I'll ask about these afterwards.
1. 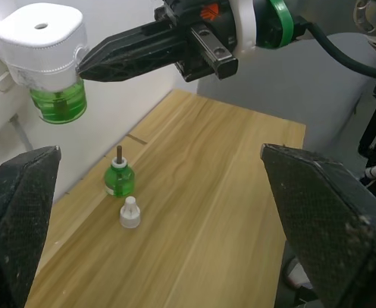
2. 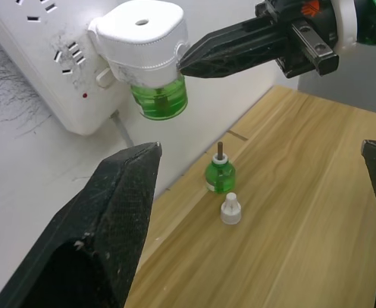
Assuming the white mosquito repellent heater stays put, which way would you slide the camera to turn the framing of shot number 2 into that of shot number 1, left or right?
Right.
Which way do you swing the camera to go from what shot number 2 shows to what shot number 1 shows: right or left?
Right.
